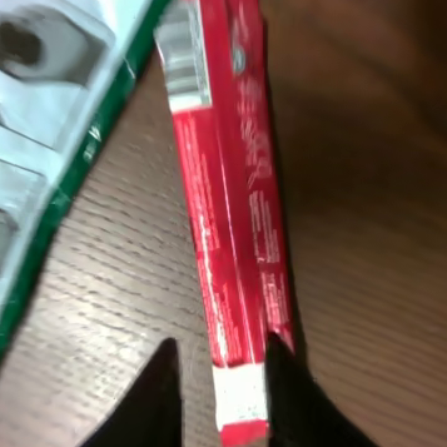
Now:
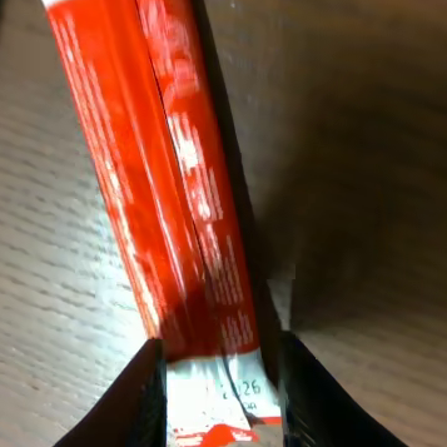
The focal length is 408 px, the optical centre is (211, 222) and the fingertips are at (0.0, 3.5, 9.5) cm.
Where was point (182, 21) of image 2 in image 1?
[265, 133]
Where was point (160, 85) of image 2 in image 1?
[247, 171]
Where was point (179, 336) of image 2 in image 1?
[239, 347]
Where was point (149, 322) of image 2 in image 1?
[217, 336]
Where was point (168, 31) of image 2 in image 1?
[256, 138]
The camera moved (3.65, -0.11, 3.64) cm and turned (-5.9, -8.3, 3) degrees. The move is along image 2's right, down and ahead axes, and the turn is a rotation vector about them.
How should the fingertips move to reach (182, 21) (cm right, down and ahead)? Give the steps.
In image 1: (265, 133)
Lens distortion: small
Corrected for the turn = (265, 133) rotated by (5.9, 8.3, -3) degrees = (323, 80)
Disparity in x = 323 - 182 = 141 px
Pixels from centre = 323 - 211 = 112 px
Depth = (focal length * move right - pixels from centre * move ahead) / disparity = (408 * 3.65 - 112 * 3.64) / 141 = (1489.2 - 407.68) / 141 = 1081.52 / 141 = 7.7 cm
Right of the camera = (x - centre x) * depth / focal length = (182 - 211) * 7.7 / 408 = -0.5 cm
Down from the camera = (y - centre y) * depth / focal length = (21 - 222) * 7.7 / 408 = -3.8 cm
From the fingertips = (right, down, depth) - fingertips = (-0.5, -3.8, 7.7) - (0.0, 3.5, 9.5) = (-0.5, -7.3, -1.8) cm
Would closing now pinch that exact spot? no
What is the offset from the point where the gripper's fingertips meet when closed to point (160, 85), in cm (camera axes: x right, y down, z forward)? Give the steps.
In image 1: (247, 171)
Lens distortion: small
Corrected for the turn = (247, 171) rotated by (5.9, 8.3, -3) degrees = (305, 122)
Disparity in x = 305 - 160 = 145 px
Pixels from centre = 305 - 211 = 94 px
Depth = (focal length * move right - pixels from centre * move ahead) / disparity = (408 * 3.65 - 94 * 3.64) / 145 = (1489.2 - 342.16) / 145 = 1147.04 / 145 = 7.9 cm
Right of the camera = (x - centre x) * depth / focal length = (160 - 211) * 7.9 / 408 = -1.0 cm
Down from the camera = (y - centre y) * depth / focal length = (85 - 222) * 7.9 / 408 = -2.7 cm
From the fingertips = (right, down, depth) - fingertips = (-1.0, -2.7, 7.9) - (0.0, 3.5, 9.5) = (-1.0, -6.2, -1.6) cm
Would closing now pinch that exact spot? no
